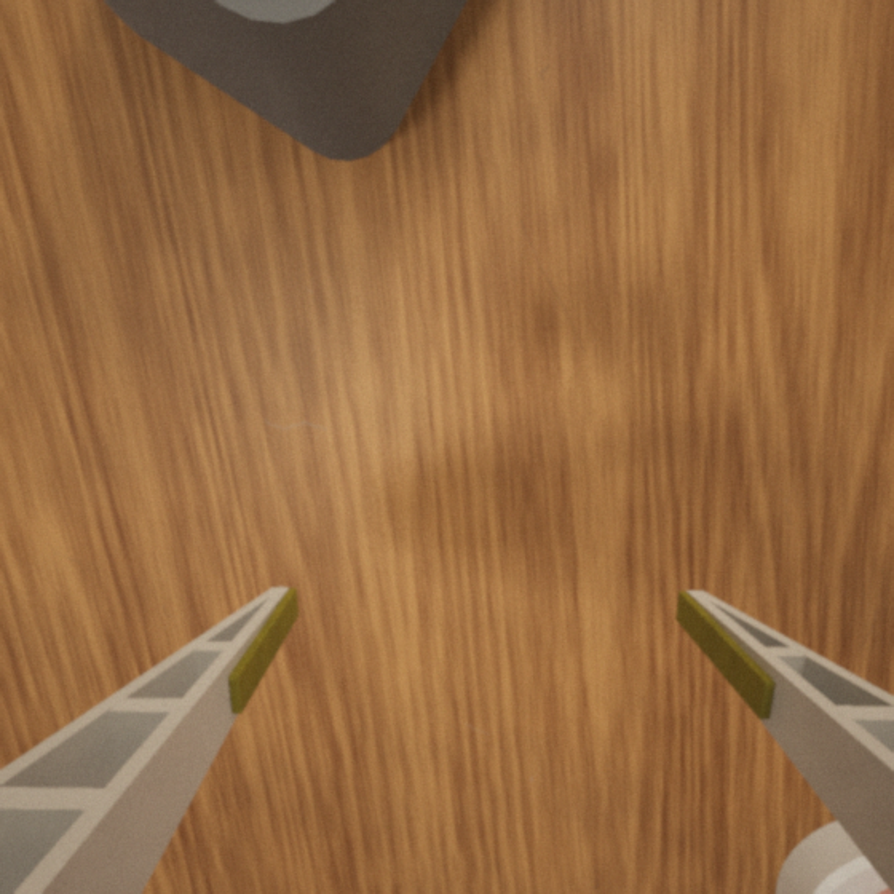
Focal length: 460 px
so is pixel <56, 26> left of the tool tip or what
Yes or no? yes
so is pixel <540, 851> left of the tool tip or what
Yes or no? no
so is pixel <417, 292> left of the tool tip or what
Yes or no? yes
